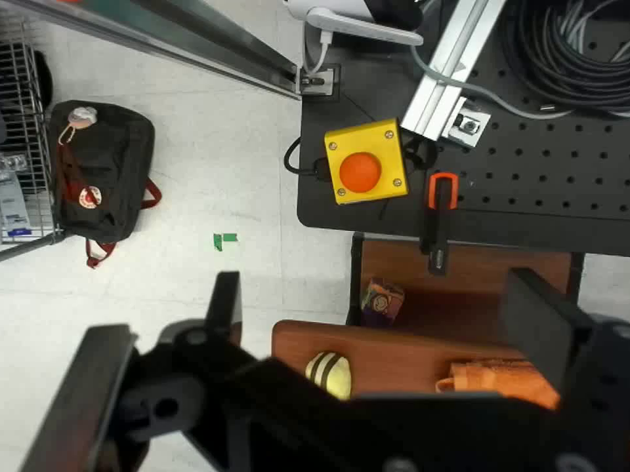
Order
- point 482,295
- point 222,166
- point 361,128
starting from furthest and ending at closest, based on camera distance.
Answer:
point 222,166 → point 482,295 → point 361,128

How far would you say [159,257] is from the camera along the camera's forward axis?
4.750ft

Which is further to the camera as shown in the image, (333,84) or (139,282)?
(139,282)

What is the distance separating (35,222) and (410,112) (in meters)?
1.338

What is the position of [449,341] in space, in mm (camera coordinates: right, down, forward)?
(147, 116, 537)

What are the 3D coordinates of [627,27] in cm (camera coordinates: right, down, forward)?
(28.7, -19.3, 46.1)

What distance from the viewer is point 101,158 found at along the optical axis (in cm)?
125.4

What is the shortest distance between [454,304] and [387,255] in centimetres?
19.1

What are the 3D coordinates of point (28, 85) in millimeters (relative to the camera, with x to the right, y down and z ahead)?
(-788, -415, 1288)

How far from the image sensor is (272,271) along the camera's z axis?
1391 mm

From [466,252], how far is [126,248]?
988 millimetres

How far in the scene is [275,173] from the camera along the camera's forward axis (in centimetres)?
132.0

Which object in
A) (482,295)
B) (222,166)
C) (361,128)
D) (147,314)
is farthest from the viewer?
(147,314)

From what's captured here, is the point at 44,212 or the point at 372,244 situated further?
the point at 44,212

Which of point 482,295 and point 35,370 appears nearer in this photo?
point 482,295

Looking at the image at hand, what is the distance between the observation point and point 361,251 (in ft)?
3.960

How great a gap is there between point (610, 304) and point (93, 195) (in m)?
1.394

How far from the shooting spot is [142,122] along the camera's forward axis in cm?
131.3

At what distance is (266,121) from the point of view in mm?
1292

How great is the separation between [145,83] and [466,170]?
1089mm

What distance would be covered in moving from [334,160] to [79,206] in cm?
108.2

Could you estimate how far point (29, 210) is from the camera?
1.427 metres

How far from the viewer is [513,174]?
52.2 cm
